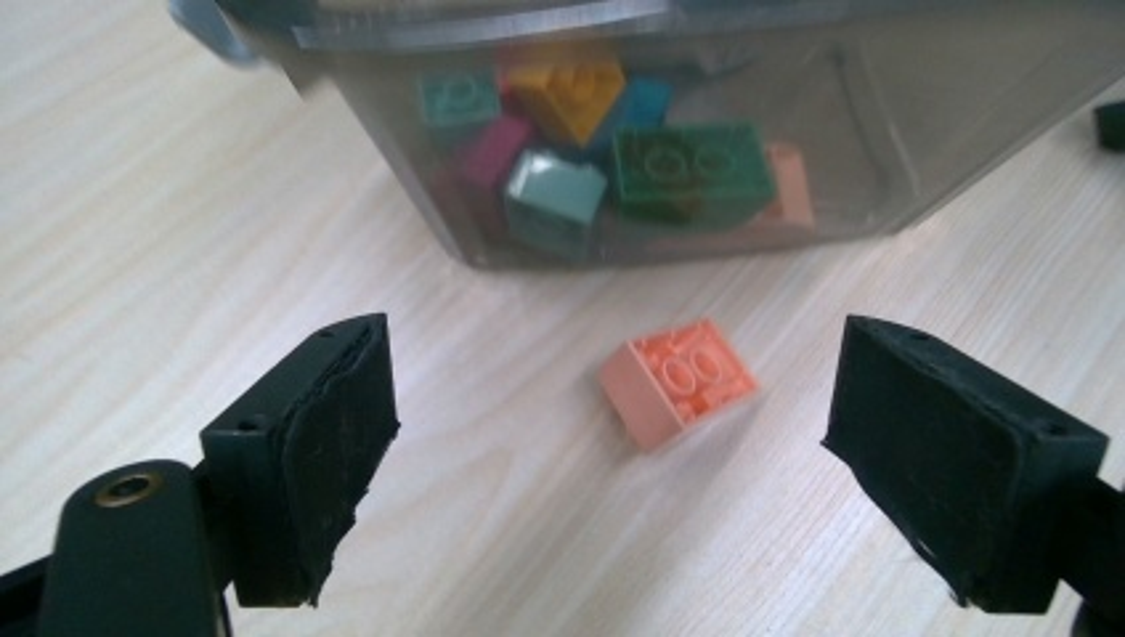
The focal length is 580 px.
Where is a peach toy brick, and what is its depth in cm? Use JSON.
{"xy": [672, 375], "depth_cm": 18.5}
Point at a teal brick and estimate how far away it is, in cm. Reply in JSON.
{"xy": [555, 189], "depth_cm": 16.3}
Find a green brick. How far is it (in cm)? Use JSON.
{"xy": [693, 168], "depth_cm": 15.8}
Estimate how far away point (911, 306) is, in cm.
21.7
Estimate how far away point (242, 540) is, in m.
0.068
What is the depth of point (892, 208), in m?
0.200
